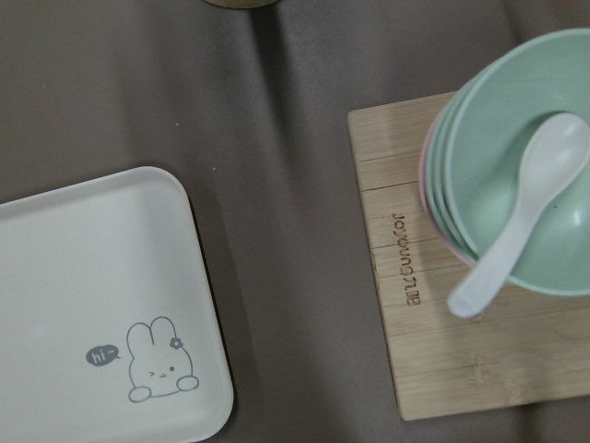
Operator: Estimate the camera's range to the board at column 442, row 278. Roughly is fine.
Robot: 32 centimeters.
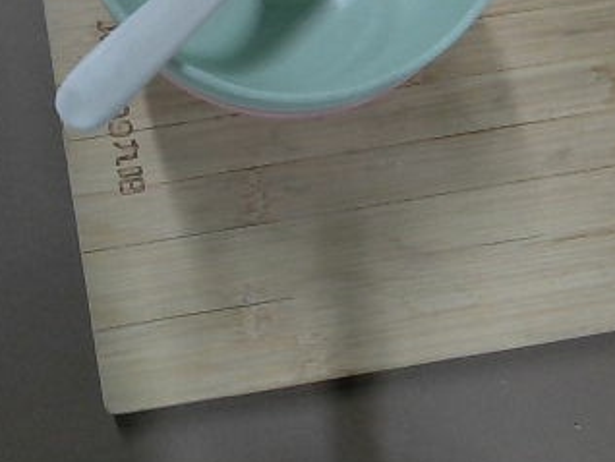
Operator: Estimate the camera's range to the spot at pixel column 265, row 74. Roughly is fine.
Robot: 28 centimeters.
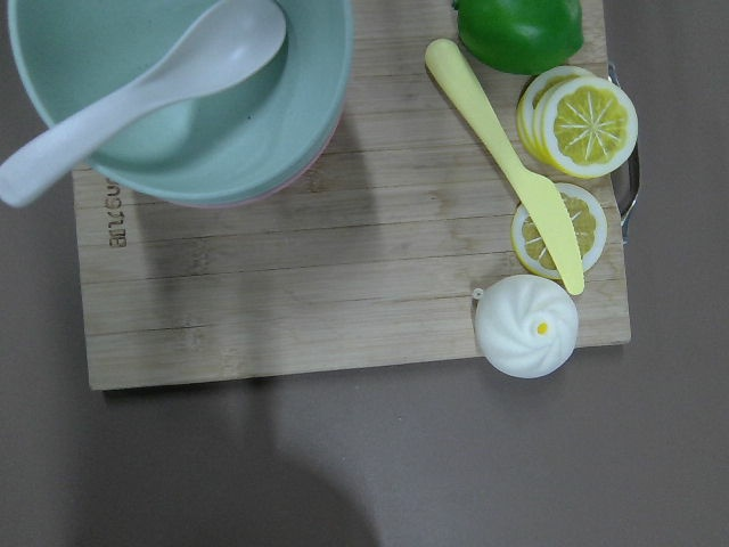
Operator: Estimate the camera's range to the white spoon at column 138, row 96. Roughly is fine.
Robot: 22 centimeters.
